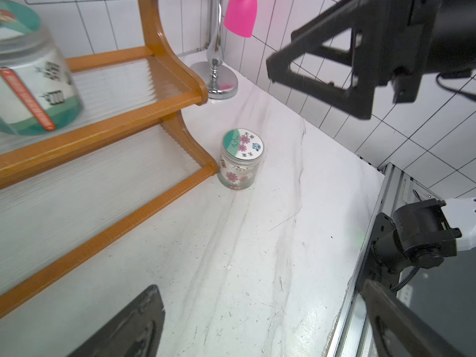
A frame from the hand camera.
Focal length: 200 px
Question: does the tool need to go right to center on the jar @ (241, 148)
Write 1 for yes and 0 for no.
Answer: 0

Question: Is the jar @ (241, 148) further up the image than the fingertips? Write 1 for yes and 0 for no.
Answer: 1

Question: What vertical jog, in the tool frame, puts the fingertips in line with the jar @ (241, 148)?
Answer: down 3.6cm

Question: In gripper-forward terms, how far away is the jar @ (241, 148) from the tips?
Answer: 28.2cm

